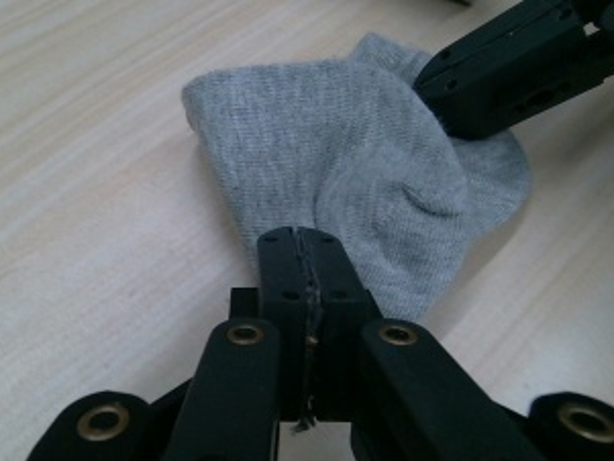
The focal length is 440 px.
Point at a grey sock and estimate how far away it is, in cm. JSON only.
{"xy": [333, 156], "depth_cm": 11.5}
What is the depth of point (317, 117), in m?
0.12
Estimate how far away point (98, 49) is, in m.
0.16
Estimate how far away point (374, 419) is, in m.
0.07
